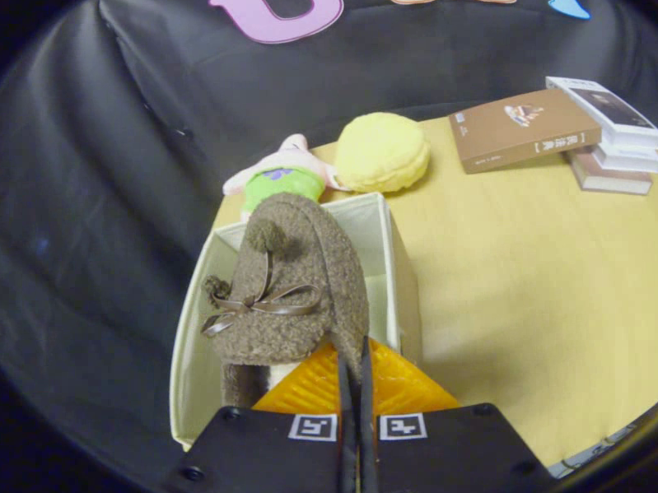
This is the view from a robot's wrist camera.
**Question:** Find the distance between the surface at (375,141) and the surface at (148,338).
[A] 833 mm
[B] 491 mm
[C] 290 mm
[D] 1412 mm
**Answer:** A

**Question:** Guess how far the surface at (148,338) is from the lens.
[A] 631 mm
[B] 181 mm
[C] 274 mm
[D] 416 mm
**Answer:** A

**Question:** the surface at (291,117) vs the surface at (352,133), which is further away
[A] the surface at (291,117)
[B] the surface at (352,133)
**Answer:** A

